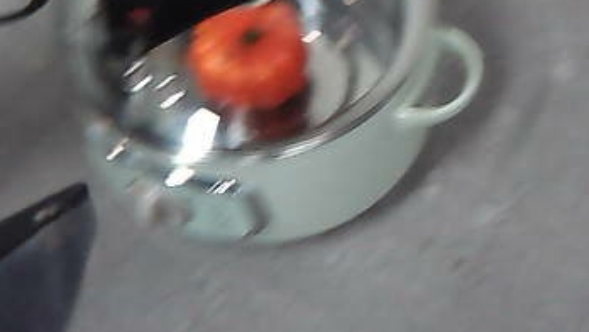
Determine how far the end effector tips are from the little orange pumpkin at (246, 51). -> approximately 37.1 cm
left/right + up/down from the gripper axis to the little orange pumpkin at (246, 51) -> left 7.6 cm, down 10.4 cm
